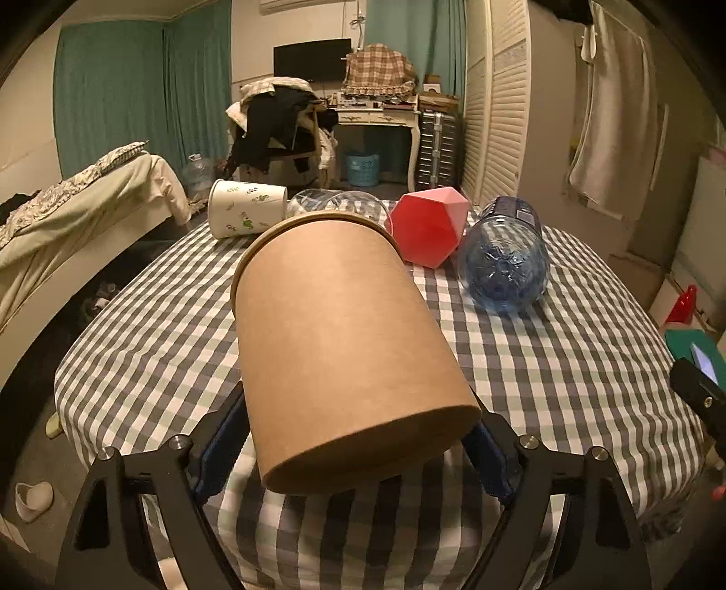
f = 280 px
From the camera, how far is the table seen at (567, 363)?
Maybe 14.1 cm.
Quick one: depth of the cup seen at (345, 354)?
It's 6.6 cm away.
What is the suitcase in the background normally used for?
Carrying belongings when travelling.
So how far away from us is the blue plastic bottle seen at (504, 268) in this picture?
Close to 16.7 cm.
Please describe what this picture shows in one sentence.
A gripper is positioned around a brown paper container above a table with a checked cloth, in a furnished bedroom.
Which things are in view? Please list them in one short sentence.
In view are a brown paper container, a white patterned cup, a red faceted object, a plastic bottle, a checked cloth, a bed and green curtains.
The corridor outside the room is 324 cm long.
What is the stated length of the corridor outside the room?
The corridor is stated to be 324 cm long.
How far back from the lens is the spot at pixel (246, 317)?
Looks like 9.0 cm.
